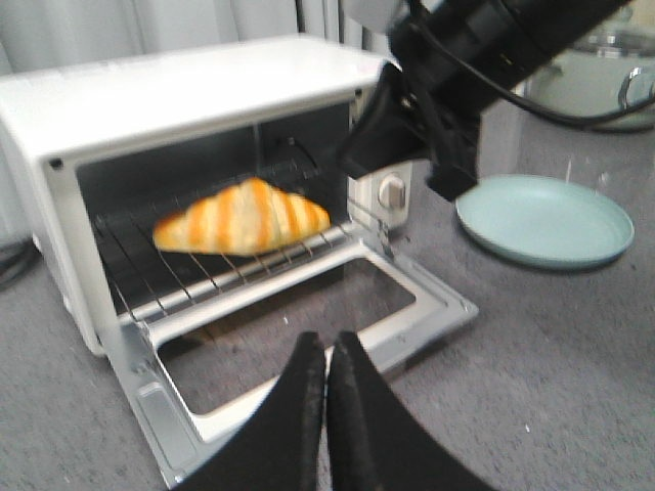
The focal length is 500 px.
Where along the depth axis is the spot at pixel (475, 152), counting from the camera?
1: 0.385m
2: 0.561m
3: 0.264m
3
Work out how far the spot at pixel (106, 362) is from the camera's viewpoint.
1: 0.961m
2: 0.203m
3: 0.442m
3
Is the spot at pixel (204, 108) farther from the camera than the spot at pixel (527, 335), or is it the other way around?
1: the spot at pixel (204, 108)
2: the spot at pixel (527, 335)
2
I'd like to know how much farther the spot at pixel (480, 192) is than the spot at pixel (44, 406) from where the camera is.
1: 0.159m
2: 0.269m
2
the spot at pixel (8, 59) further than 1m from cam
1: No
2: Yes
1
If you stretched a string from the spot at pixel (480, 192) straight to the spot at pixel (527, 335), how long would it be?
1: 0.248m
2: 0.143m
1
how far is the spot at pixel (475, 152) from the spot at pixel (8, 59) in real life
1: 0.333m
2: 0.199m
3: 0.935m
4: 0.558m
4
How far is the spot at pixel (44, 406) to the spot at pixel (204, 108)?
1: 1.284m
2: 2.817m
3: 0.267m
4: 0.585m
3
